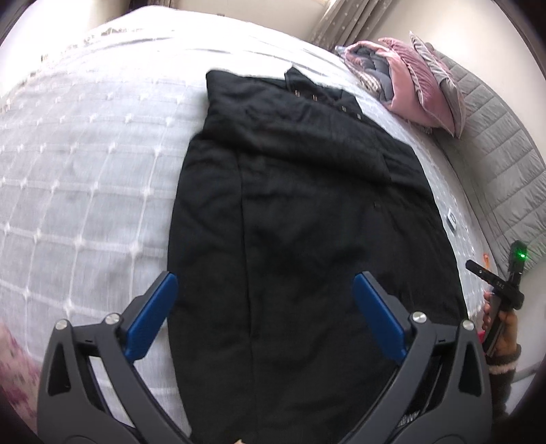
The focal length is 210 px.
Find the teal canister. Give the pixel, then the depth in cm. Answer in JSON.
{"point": null, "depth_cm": null}

depth of the bed seen at x=85, y=178
In cm, please. Answer in JSON.
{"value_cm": 18.4}

Camera distance of the point at x=250, y=105? In cm, please. Answer in JSON.
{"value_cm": 33.5}

Find the black coat and give the pixel. Answer in JSON.
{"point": [300, 212]}

